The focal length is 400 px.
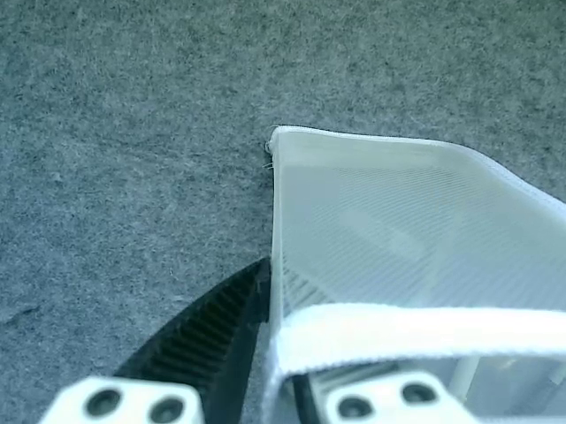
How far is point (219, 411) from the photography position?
0.084 metres

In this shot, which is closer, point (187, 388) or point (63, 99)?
point (187, 388)

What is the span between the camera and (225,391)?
0.088 m

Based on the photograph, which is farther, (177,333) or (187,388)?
(177,333)

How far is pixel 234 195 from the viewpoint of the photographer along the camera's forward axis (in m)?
0.269

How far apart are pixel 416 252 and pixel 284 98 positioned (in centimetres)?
13.1

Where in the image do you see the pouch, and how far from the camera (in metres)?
[398,229], 0.256 metres

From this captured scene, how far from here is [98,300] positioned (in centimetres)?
27.6

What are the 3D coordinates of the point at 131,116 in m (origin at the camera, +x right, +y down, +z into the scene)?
(-0.100, -0.063, 0.267)

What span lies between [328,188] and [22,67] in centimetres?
21.8

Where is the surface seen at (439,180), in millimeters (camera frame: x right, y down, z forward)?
(102, -20, 260)

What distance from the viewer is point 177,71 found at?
0.264 m

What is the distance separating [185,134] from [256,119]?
0.049 m

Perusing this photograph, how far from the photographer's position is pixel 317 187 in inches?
10.10

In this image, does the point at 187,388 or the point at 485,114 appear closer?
the point at 187,388

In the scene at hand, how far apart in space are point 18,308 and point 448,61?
33.5 cm

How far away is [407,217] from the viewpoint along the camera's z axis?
0.257 metres

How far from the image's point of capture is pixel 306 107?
0.264 metres
